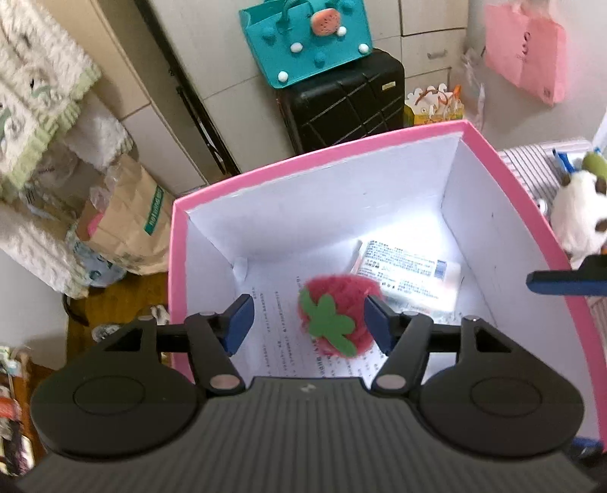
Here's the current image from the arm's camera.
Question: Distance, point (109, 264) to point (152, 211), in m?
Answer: 0.273 metres

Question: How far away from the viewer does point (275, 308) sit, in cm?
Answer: 22.8 centimetres

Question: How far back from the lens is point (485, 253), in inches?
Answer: 7.1 inches

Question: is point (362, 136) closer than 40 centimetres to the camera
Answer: no

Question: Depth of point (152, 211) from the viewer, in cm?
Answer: 80.7 centimetres

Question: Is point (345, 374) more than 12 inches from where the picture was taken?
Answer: no

